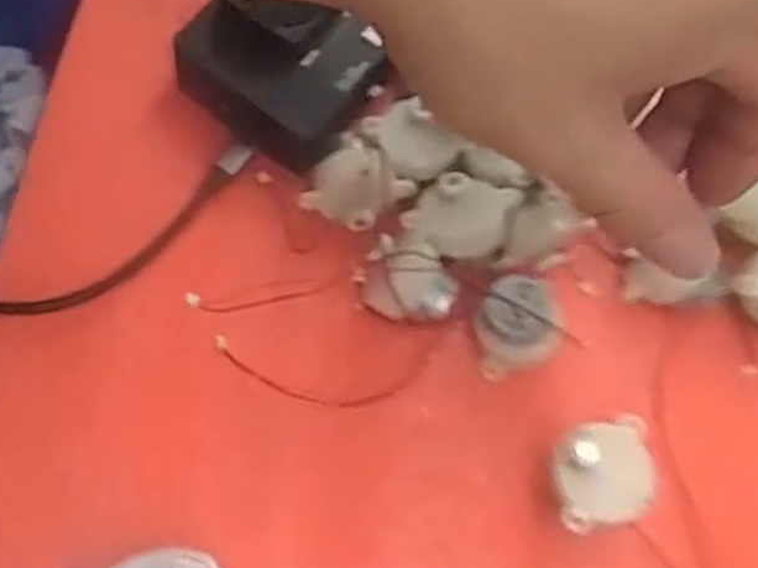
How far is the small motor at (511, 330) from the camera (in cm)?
33.9
